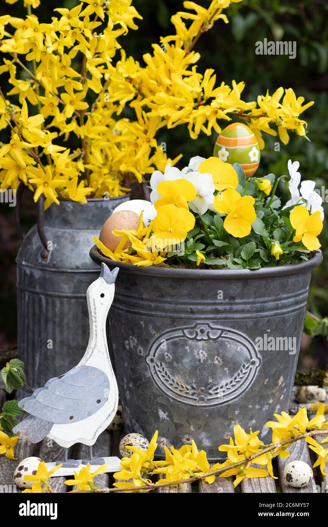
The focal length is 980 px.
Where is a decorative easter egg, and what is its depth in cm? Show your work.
Location: (238, 147)
Opposite edges: (224, 129), (256, 170)
Apparent size = sqrt((256 - 224)**2 + (170 - 129)**2) = 52 px
Real size ~ 5.8 cm
Depth = focal length * real size / apparent size = 980 * 5.8 / 52 = 109.3 cm
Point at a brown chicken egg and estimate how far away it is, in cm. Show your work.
Location: (118, 225)
Opposite edges: (103, 243), (133, 212)
Apparent size = sqrt((133 - 103)**2 + (243 - 212)**2) = 43 px
Real size ~ 4.7 cm
Depth = focal length * real size / apparent size = 980 * 4.7 / 43 = 107.1 cm
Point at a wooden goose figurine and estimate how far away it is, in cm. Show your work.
Location: (78, 386)
Opposite edges: (63, 466), (117, 268)
Apparent size = sqrt((117 - 63)**2 + (466 - 268)**2) = 205 px
Real size ~ 21.1 cm
Depth = focal length * real size / apparent size = 980 * 21.1 / 205 = 100.9 cm
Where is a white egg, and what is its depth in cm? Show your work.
Location: (138, 209)
Opposite edges: (118, 205), (156, 213)
Apparent size = sqrt((156 - 118)**2 + (213 - 205)**2) = 39 px
Real size ~ 4.4 cm
Depth = focal length * real size / apparent size = 980 * 4.4 / 39 = 110.6 cm
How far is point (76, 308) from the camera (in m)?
1.182
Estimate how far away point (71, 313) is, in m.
1.183
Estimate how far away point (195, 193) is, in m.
1.019
